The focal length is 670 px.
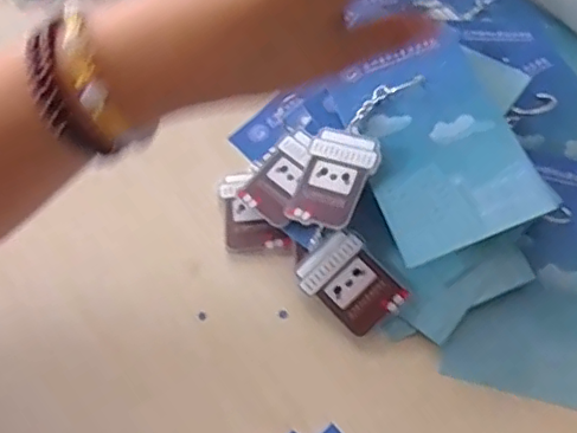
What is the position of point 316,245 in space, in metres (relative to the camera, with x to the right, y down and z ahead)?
(0.015, 0.015, 0.352)

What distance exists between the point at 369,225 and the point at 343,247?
0.02 meters

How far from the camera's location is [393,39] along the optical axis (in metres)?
0.27

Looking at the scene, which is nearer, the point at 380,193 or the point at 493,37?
the point at 380,193

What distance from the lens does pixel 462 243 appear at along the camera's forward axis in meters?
0.32

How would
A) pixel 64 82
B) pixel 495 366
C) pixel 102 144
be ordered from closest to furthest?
pixel 64 82 < pixel 102 144 < pixel 495 366

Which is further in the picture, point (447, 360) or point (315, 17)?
point (447, 360)

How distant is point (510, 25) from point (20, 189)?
31.9 centimetres

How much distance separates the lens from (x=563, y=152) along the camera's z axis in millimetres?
369

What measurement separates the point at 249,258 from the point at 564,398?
0.570 ft

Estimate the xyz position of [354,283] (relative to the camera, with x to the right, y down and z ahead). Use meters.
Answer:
(0.034, 0.034, 0.341)

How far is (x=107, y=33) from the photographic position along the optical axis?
23.0cm

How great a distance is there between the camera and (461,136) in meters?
0.35

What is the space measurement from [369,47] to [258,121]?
0.510 feet

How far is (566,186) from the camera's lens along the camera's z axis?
35.1 cm

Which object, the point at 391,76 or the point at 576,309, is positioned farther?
the point at 391,76

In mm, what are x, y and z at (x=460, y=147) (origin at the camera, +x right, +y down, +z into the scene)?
(90, -37, 344)

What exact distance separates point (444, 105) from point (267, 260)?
0.13 metres

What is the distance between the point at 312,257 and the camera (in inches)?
13.80

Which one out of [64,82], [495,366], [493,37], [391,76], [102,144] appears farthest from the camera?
[493,37]

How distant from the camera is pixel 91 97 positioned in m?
0.23

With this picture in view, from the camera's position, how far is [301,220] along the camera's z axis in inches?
13.90

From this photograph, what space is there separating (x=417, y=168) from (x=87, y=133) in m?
0.17
